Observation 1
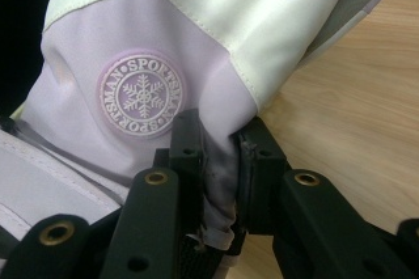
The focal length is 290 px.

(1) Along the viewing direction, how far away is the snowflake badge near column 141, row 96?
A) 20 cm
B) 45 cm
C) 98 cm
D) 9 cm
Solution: D) 9 cm
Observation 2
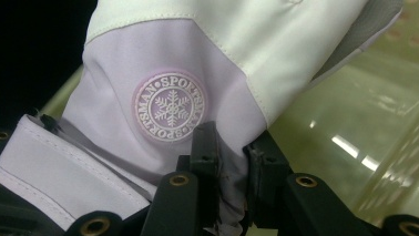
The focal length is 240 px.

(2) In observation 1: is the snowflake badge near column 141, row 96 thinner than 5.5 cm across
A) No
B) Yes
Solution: B) Yes
